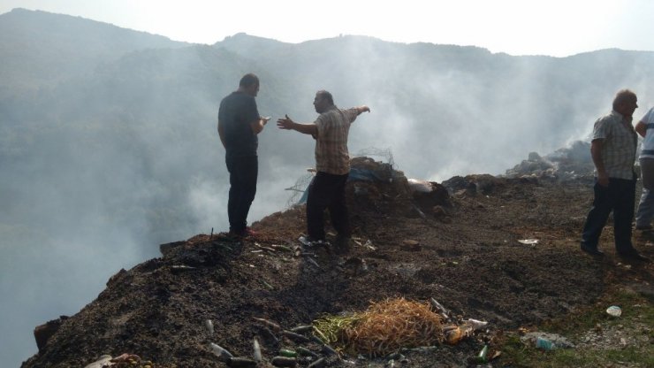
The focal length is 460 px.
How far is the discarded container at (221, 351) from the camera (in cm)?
285.9
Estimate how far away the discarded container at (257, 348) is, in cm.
293.0
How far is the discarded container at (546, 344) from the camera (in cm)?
309.2
